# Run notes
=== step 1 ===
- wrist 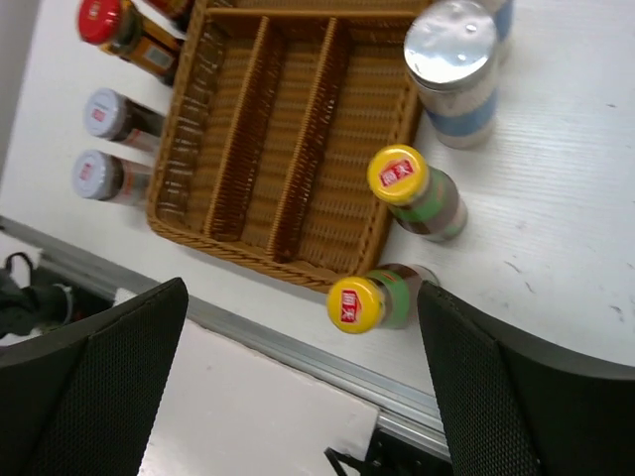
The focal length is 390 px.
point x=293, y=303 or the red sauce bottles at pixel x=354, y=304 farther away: Point x=293, y=303
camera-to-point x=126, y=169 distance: 493 millimeters
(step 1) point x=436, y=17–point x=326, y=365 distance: 341 millimeters
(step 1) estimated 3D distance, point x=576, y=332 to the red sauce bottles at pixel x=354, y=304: 236 millimeters
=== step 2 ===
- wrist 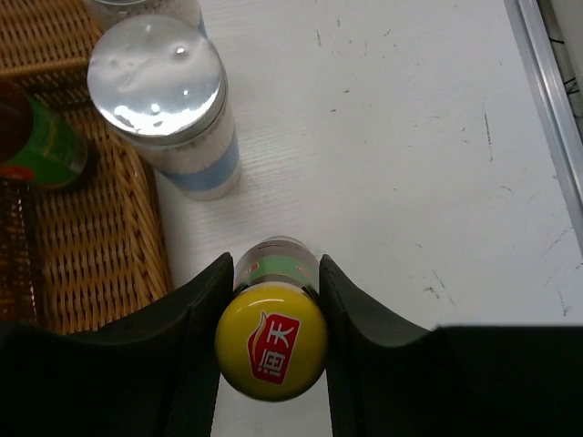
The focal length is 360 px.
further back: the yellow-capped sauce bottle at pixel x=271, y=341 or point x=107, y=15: Point x=107, y=15
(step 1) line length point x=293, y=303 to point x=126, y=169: 274 millimeters
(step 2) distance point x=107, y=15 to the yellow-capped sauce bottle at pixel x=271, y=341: 177 millimeters
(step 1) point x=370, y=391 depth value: 407 millimeters
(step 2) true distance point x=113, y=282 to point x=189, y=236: 67 millimeters
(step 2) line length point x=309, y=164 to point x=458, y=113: 146 millimeters
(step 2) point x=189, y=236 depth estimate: 289 millimeters
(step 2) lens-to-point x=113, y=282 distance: 275 millimeters
